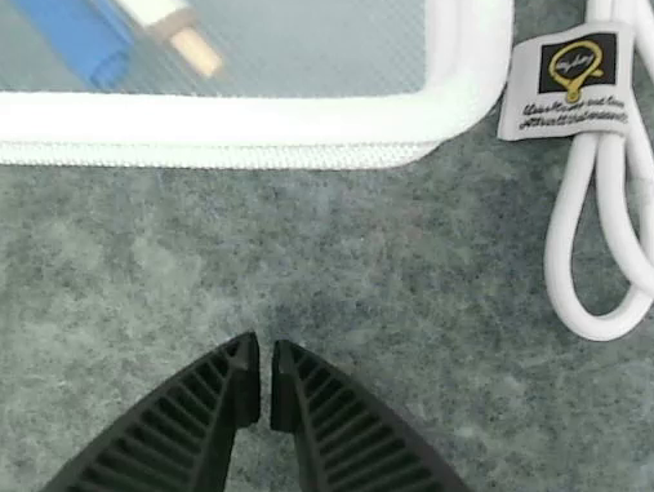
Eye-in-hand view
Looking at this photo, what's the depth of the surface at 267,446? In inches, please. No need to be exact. around 5 inches
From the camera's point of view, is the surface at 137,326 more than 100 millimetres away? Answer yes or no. yes
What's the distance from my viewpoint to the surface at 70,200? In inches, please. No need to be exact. around 5 inches
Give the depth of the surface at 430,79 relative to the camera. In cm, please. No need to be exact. around 15 centimetres
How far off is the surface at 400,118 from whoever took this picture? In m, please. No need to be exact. around 0.14 metres
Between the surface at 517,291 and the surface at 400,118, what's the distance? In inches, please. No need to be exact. around 2 inches
